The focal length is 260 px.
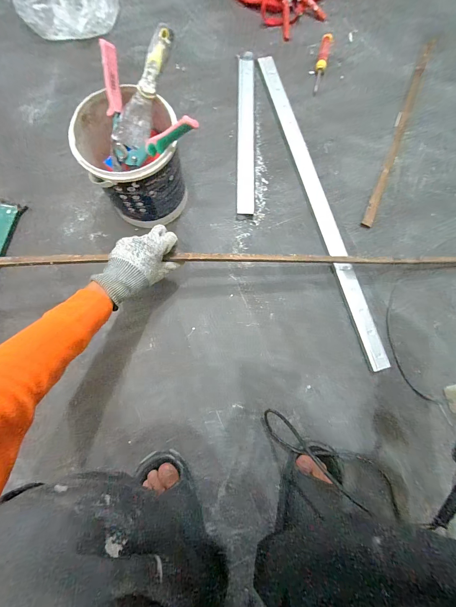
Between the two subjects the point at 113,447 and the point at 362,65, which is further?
the point at 362,65

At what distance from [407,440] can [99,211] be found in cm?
85.9

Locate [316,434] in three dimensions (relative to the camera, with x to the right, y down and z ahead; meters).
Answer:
(0.190, 0.281, 0.559)

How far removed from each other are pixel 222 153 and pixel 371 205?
39.3 centimetres

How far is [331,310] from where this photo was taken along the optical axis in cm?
60.1

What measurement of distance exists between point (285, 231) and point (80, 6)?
2.617ft

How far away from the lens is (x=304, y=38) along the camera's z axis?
0.733m

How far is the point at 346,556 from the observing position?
1.279 feet

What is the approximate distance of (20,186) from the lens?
0.615 metres

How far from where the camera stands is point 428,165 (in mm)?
675

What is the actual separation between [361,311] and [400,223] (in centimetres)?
26.9

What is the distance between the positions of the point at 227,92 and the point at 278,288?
0.544 meters

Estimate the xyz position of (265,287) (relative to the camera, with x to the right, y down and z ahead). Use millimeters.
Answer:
(87, -37, 601)

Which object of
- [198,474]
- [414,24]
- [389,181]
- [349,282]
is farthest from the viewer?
[414,24]

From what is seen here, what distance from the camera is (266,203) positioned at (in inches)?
25.14

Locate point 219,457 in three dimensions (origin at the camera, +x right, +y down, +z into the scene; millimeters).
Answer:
(-18, 321, 542)

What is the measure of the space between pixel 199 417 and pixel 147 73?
64.3 centimetres

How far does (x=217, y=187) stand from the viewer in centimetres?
64.4

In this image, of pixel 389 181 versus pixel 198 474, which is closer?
pixel 198 474

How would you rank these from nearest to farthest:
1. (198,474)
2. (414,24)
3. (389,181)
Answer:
(198,474), (389,181), (414,24)

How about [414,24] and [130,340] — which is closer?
[130,340]

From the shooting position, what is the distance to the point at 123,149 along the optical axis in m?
0.467

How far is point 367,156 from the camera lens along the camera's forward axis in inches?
26.42
